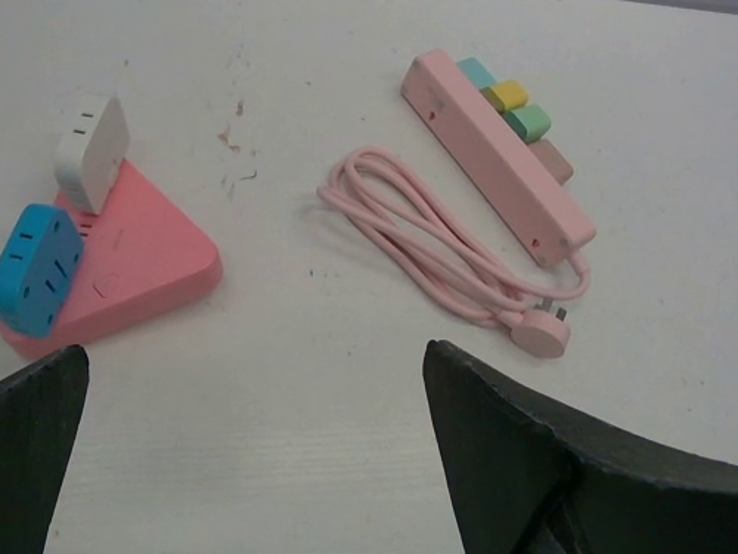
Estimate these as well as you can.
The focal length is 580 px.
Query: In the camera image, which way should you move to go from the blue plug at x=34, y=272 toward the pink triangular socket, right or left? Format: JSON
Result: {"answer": "right"}
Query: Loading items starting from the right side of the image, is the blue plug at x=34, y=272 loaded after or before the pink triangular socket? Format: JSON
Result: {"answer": "after"}
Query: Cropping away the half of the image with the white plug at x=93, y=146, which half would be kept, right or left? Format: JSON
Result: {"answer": "right"}
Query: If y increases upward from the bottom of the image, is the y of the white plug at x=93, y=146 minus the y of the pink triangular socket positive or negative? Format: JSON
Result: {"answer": "positive"}
